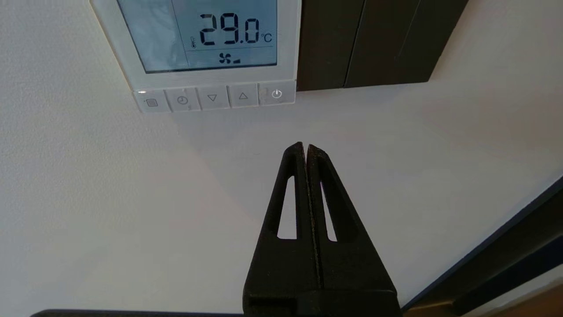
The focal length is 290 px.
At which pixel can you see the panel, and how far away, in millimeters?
[288, 44], 131 millimeters

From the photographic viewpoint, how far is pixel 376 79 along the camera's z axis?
16.2cm

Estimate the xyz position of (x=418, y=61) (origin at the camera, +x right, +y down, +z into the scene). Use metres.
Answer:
(0.076, -0.056, 0.158)

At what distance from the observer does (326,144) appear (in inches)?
8.37

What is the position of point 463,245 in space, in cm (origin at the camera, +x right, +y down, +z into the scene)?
(26.9, 12.2, 42.0)

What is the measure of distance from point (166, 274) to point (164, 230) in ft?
0.317

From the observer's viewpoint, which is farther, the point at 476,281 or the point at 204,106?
the point at 476,281

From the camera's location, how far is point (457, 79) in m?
0.185

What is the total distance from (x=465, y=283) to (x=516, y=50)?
717 millimetres

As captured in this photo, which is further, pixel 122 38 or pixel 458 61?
pixel 458 61

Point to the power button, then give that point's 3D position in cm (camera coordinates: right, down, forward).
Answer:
(276, 93), at (-0.3, -3.6, 15.0)

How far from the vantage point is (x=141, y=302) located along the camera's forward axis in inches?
15.30

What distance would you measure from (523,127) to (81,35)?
1.030ft

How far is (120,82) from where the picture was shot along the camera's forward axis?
0.500 feet

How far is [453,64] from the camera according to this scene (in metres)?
0.175

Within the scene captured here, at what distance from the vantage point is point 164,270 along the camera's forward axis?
32.3 cm

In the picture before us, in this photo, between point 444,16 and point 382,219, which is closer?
point 444,16

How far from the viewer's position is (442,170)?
0.264m

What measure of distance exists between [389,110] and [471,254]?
0.379 metres
